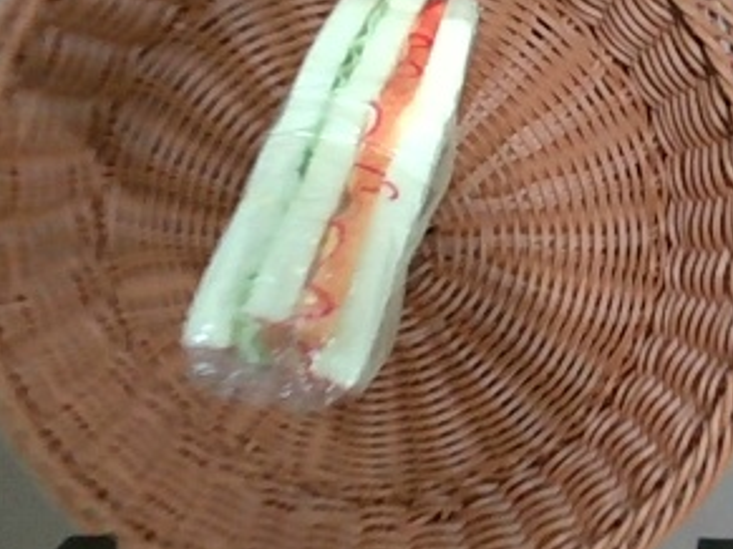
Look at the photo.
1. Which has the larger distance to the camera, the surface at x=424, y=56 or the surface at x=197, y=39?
the surface at x=197, y=39
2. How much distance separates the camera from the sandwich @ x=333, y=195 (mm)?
approximately 286mm
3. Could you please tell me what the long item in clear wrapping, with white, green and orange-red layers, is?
It appears to be a wrapped sandwich.
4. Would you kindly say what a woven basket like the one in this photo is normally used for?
It is normally used for holding or carrying things.
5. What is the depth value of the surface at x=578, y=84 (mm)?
approximately 354mm
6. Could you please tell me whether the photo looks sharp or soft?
Rather soft and slightly blurry.
